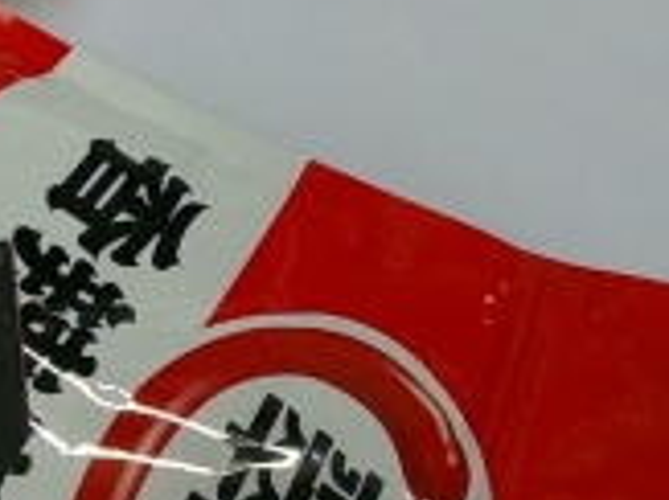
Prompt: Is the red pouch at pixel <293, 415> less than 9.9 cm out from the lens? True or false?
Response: False.

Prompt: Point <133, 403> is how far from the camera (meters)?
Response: It's about 0.146 m away.

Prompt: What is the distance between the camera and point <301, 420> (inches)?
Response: The camera is 6.0 in from point <301, 420>.

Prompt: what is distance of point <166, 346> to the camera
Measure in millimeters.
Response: Looks like 155 mm.

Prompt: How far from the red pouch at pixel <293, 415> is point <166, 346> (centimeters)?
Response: It comes to 2.5 cm.

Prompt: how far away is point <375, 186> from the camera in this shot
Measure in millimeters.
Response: About 193 mm.

